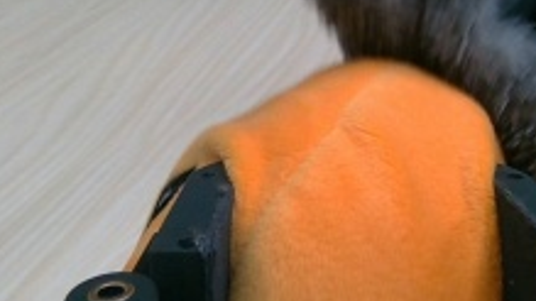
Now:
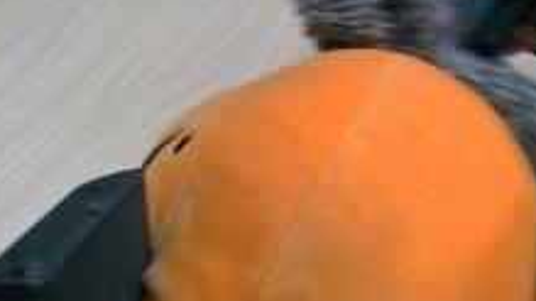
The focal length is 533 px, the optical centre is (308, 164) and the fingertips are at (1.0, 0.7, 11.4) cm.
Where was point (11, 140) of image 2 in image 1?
[62, 183]
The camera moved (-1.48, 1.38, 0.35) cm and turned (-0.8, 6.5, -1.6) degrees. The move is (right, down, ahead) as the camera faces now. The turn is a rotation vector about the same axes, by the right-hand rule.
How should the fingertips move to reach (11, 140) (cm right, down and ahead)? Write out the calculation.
In image 1: (62, 183)
Lens distortion: small
With the camera's turn undone = (62, 183) rotated by (0.8, -6.5, 1.6) degrees = (-16, 168)
Shift in y = 168 - 140 = 28 px
Pixels from centre = 168 - 164 = 4 px
Depth = (focal length · move down - pixels from centre · move ahead) / shift = (533 · 1.38 - 4 · 0.35) / 28 = (735.54 - 1.4) / 28 = 734.14 / 28 = 26.2 cm
Right of the camera = (x - centre x) · depth / focal length = (11 - 308) · 26.2 / 533 = -14.6 cm
Down from the camera = (y - centre y) · depth / focal length = (140 - 164) · 26.2 / 533 = -1.2 cm
From the fingertips = (right, down, depth) - fingertips = (-14.6, -1.2, 26.2) - (1.0, 0.7, 11.4) = (-15.6, -1.9, 14.8) cm
Would closing now pinch that exact spot? no
